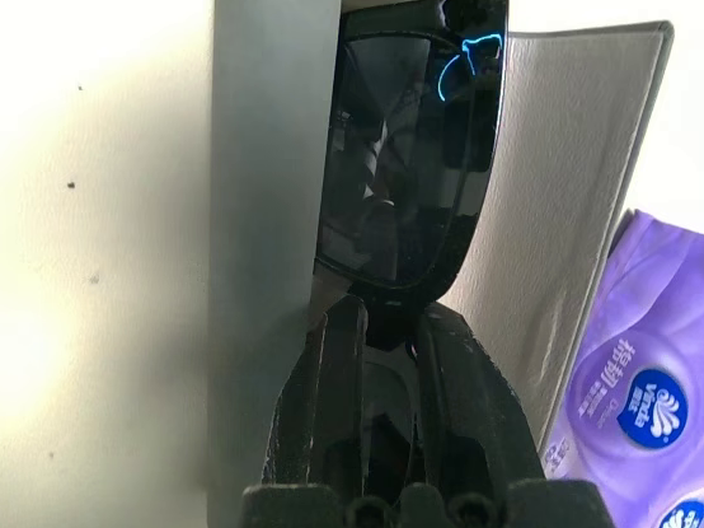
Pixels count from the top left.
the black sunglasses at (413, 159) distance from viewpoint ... 112 mm
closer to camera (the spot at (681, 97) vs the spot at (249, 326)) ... the spot at (249, 326)
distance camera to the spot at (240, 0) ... 107 mm
